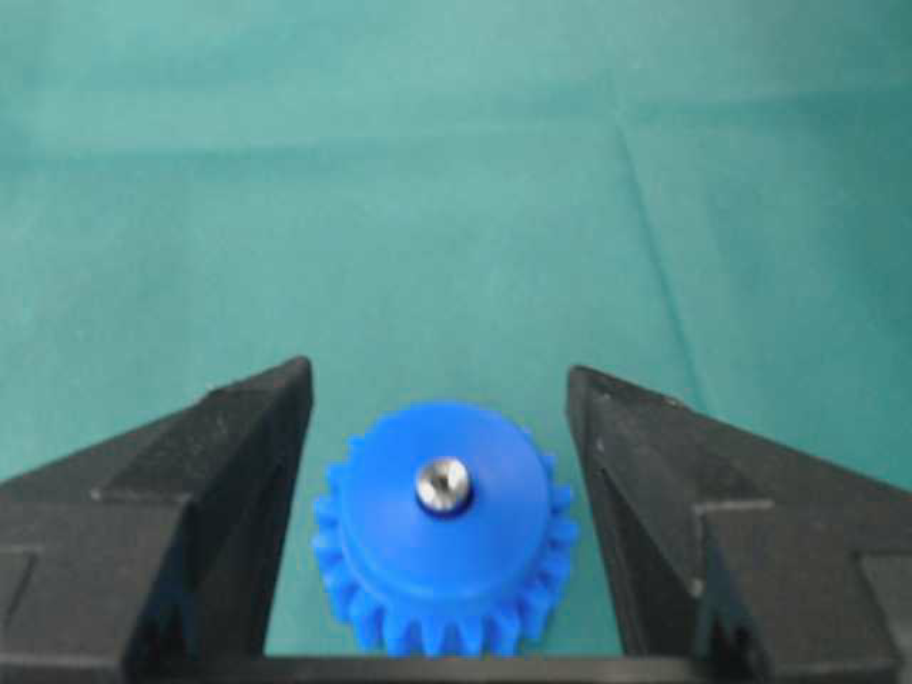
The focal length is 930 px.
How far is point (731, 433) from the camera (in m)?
0.12
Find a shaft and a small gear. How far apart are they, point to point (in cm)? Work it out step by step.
Shaft: at (443, 485), depth: about 21.0 cm
Small gear: at (443, 532), depth: about 20.8 cm
Gap in the image plane: about 1.0 cm
Depth gap = 21.0 - 20.8 = 0.2 cm
Straight-line distance = sqrt(gap in the image plane^2 + depth gap^2) = sqrt(1.0^2 + 0.2^2) = 1.0 cm
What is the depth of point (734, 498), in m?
0.10
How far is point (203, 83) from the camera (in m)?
0.35
